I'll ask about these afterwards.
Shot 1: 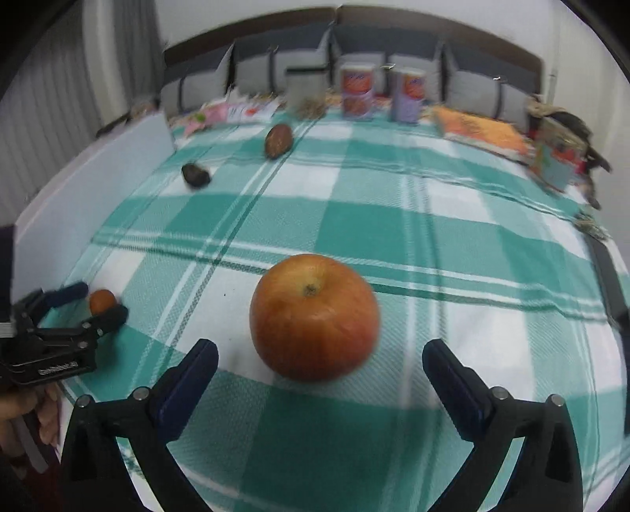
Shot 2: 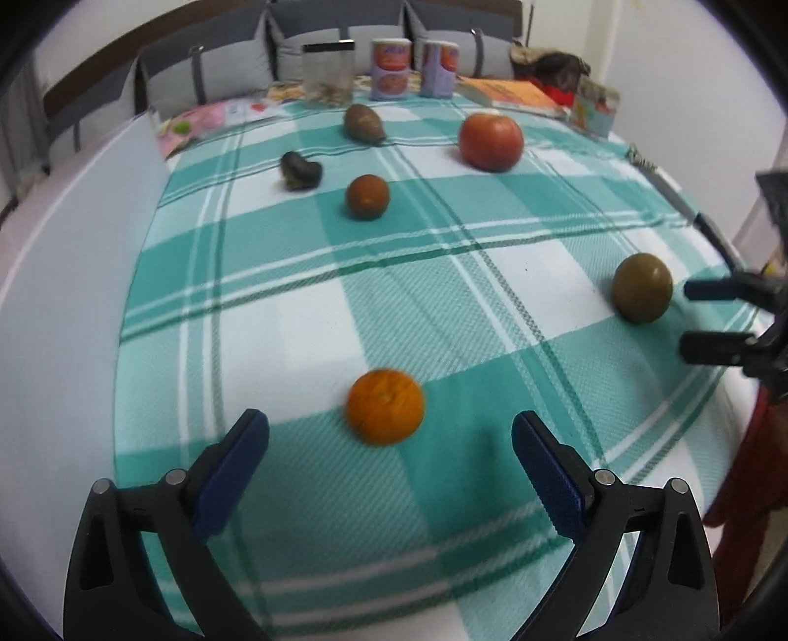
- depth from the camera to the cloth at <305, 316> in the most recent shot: 16 cm.
